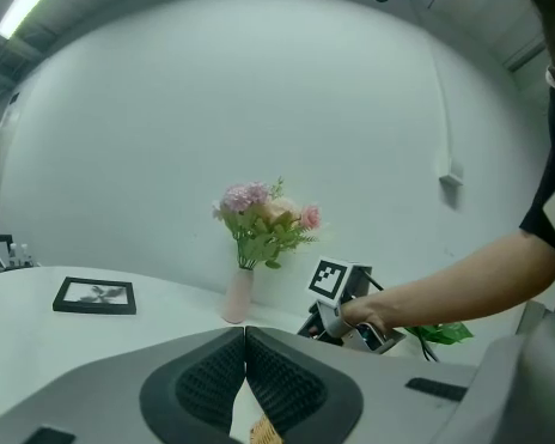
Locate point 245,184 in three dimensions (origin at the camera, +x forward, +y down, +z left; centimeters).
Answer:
(32.1, -6.8, 5.6)

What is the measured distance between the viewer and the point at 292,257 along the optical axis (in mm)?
513

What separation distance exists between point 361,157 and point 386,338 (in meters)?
0.488

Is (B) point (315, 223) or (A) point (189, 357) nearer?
(A) point (189, 357)

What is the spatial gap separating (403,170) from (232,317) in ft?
2.152

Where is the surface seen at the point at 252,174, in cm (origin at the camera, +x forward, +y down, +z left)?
(51.5, -13.9, 6.8)

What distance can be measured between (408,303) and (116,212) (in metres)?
0.815

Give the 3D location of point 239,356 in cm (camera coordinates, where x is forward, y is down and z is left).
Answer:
(8.7, 7.8, 2.0)

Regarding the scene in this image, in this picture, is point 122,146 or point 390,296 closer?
point 390,296

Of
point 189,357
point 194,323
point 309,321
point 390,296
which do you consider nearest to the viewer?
point 189,357

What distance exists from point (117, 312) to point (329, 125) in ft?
2.350

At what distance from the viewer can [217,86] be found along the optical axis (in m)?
0.527

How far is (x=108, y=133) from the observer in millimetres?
506

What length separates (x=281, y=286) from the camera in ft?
1.668

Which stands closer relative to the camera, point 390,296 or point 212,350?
point 212,350

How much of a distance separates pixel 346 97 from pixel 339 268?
566mm

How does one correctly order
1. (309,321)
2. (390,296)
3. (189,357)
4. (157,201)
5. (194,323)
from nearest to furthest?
(189,357) → (390,296) → (309,321) → (194,323) → (157,201)

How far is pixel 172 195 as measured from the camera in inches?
19.79

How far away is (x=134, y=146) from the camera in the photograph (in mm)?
507

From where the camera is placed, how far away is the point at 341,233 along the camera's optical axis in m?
0.520

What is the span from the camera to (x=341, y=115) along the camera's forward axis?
0.534 m

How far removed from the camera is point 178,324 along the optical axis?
0.285m

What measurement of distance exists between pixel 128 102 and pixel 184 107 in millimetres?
290
